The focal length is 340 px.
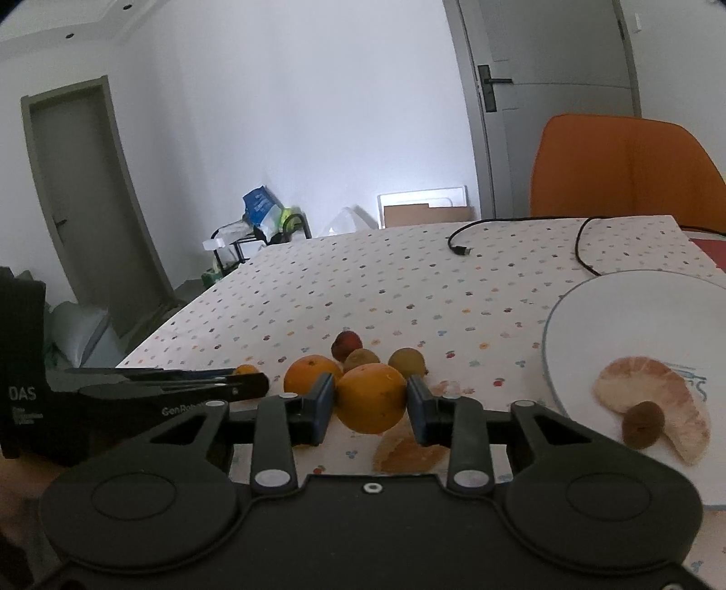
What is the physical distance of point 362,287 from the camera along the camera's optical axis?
14.59 inches

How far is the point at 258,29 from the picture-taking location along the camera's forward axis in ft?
4.481

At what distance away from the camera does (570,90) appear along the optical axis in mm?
1129

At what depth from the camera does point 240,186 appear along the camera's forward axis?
1.950 metres

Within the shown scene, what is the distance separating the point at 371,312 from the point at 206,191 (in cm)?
219.9

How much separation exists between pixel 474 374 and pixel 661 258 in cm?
29.0

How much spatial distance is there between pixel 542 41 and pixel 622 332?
1578 mm

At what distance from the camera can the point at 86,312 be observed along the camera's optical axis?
123.3cm

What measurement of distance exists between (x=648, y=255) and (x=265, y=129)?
1933 mm

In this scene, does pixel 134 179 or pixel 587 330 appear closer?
pixel 587 330

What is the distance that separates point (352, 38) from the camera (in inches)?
51.43

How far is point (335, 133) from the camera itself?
161.5 cm

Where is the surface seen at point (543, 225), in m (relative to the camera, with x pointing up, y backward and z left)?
(0.106, -0.422, -0.235)

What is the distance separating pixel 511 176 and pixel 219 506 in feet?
5.525

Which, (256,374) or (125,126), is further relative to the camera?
(125,126)

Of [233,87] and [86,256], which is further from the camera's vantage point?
[86,256]

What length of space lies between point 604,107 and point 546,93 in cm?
29.8

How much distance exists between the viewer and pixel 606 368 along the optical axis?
0.168 m

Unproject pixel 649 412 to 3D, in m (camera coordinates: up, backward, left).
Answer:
(-0.057, -0.124, -0.141)

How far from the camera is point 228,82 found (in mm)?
1588

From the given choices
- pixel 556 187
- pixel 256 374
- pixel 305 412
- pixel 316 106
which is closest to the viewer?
pixel 305 412

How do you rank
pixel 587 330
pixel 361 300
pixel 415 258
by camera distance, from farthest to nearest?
pixel 415 258
pixel 361 300
pixel 587 330

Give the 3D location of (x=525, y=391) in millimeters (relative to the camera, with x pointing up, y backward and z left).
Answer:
(-56, -194, -95)
